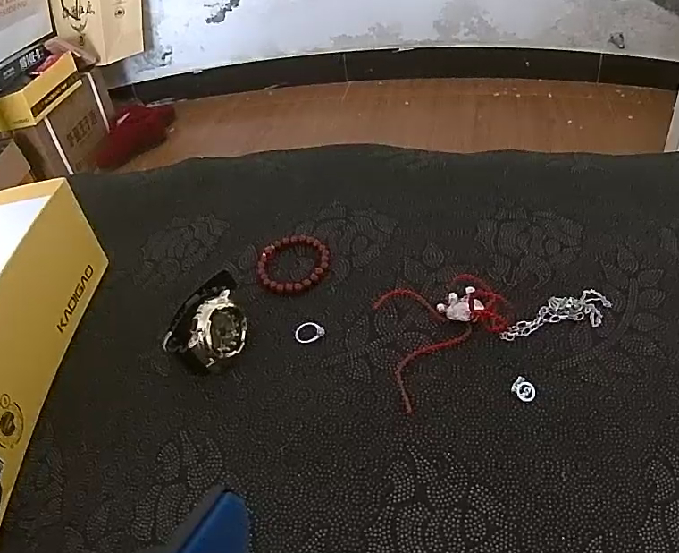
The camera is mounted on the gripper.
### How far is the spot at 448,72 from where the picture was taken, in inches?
about 64.0 inches

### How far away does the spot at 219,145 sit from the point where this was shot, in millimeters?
about 1571 millimeters

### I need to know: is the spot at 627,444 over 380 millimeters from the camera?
no

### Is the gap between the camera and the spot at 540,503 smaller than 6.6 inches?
no

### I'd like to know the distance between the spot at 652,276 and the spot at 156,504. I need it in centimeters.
about 41.9 centimeters

